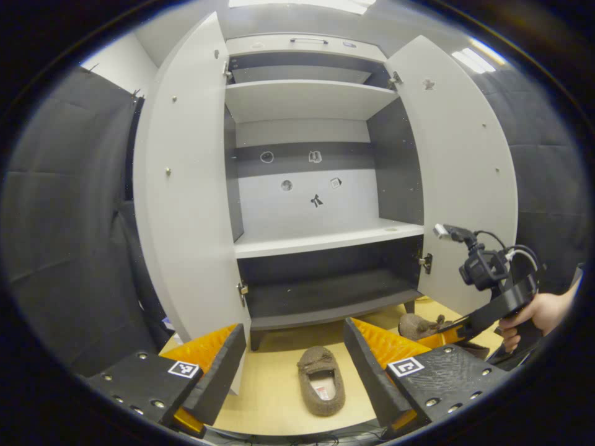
Measure the point at (384, 109) to the point at (186, 280), straight line. [centimeters] Answer in JSON.
Answer: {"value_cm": 71.8}
Tell me the distance from the camera to the point at (396, 288). [centimeters] Answer in JSON.
Answer: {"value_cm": 52.4}
What's the depth to the point at (337, 106)? [centimeters] Answer in JSON.
Answer: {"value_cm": 51.4}
Please report the distance between the lens and the point at (199, 222). [centimeters] Answer in JSON.
Answer: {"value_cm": 23.0}
From the camera, how far is the point at (155, 151)? [centimeters] Answer in JSON.
Answer: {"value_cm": 12.6}
Measure how far the point at (199, 222) and the point at (396, 288) are from each other. [centimeters] Answer in JSON.
Answer: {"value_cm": 56.9}
